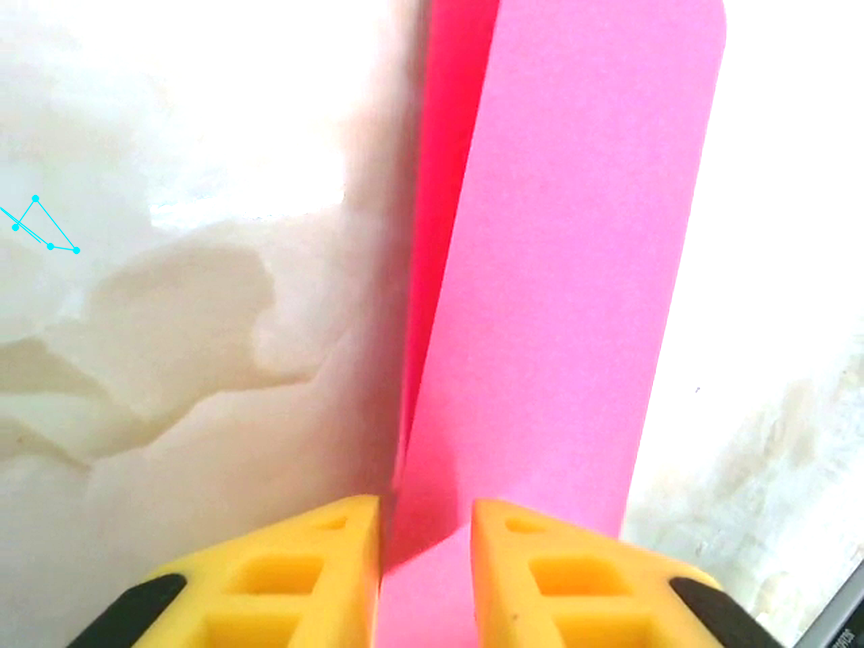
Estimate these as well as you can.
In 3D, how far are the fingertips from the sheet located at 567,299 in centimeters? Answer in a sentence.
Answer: Right now, the sheet located at 567,299 is 6.2 centimetres from the gripper tips.
